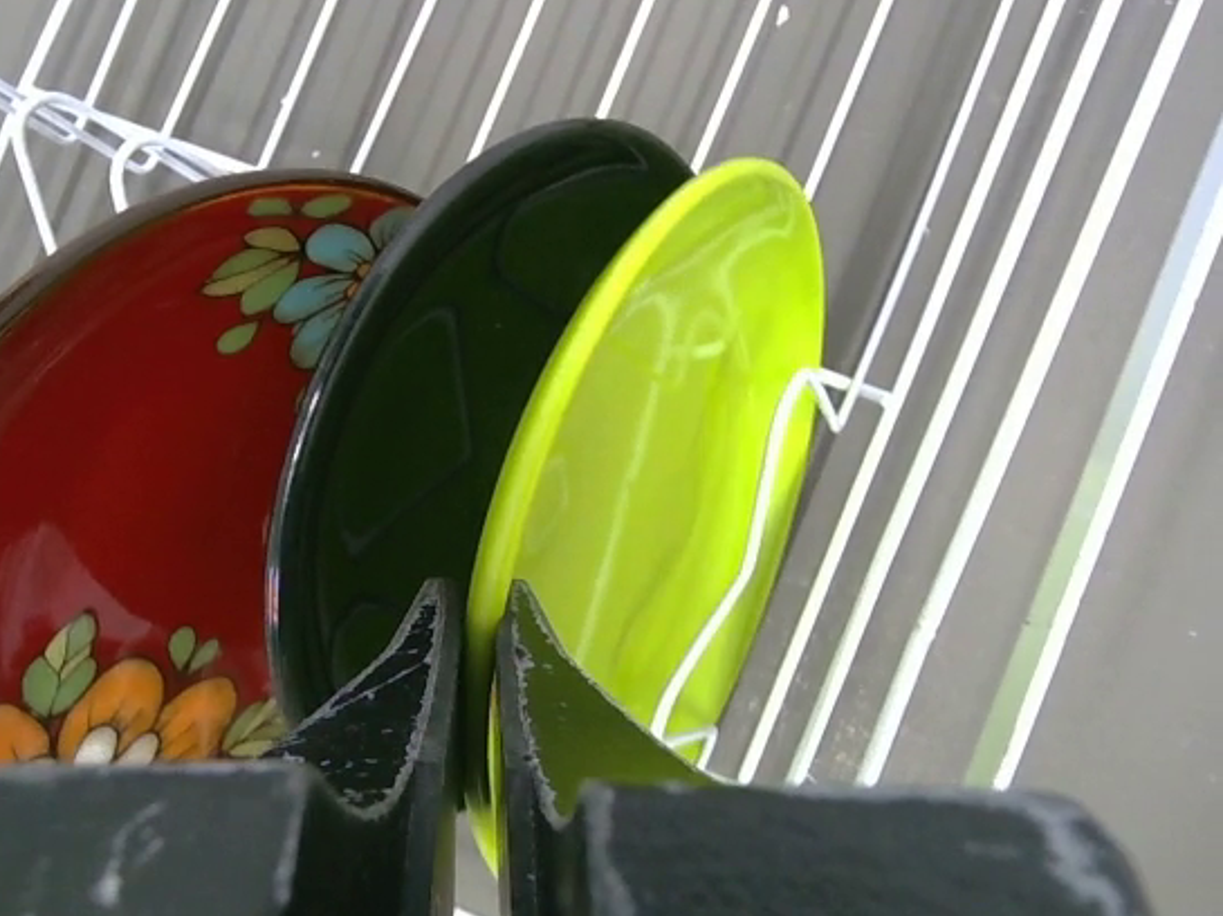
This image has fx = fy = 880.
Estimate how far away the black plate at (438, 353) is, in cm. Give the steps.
Actual size ≈ 11.6 cm
Edge pixels: (276, 689), (586, 119)
Size in the image = √((586 - 276)² + (689 - 119)²) = 649 px
Depth = focal length × actual size / size in the image = 880 × 11.6 / 649 = 15.7 cm
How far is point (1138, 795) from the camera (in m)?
0.239
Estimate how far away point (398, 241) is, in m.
0.135
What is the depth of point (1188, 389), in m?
0.243
